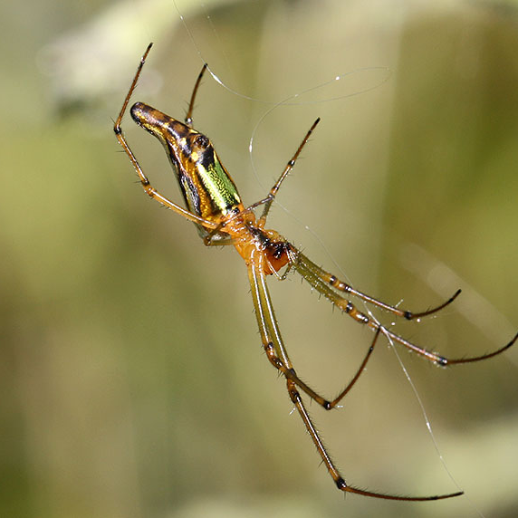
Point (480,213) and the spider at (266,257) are 26 mm apart.
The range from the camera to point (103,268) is 80 mm.
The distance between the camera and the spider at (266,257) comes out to 59 mm.
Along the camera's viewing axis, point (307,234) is 80 mm out.
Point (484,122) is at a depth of 76 mm.
